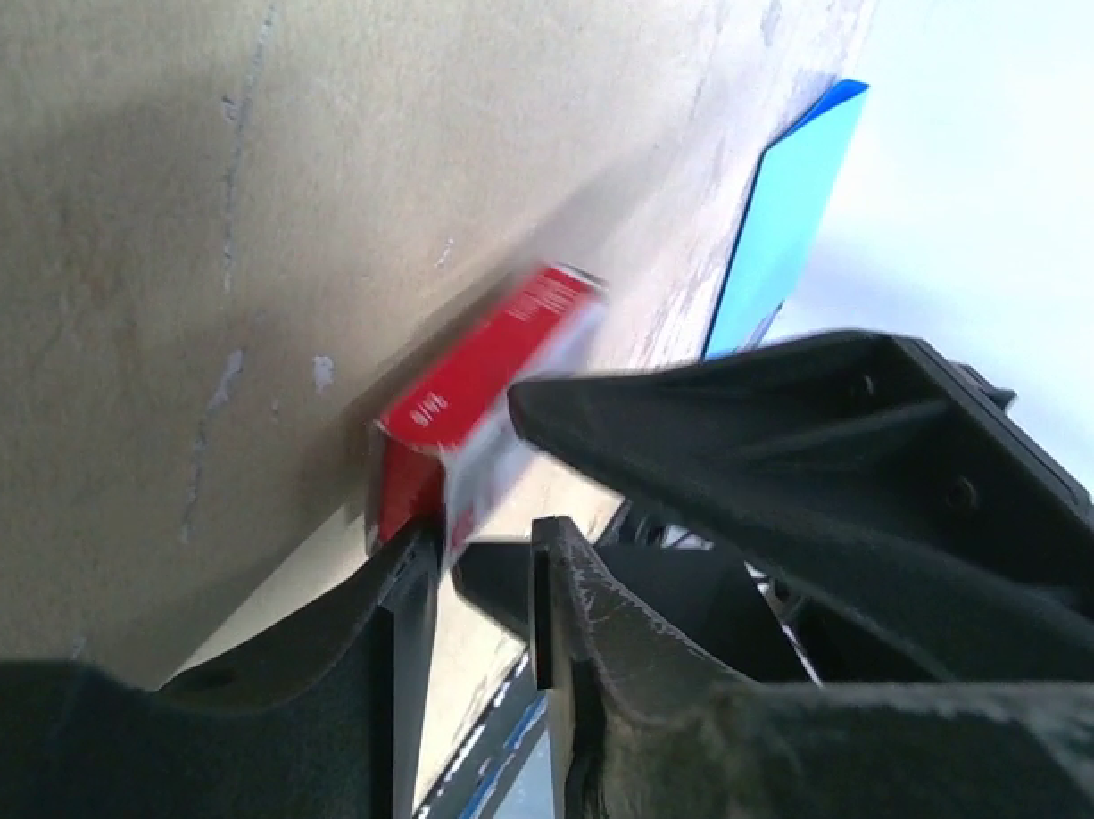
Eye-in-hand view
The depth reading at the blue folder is 482 mm.
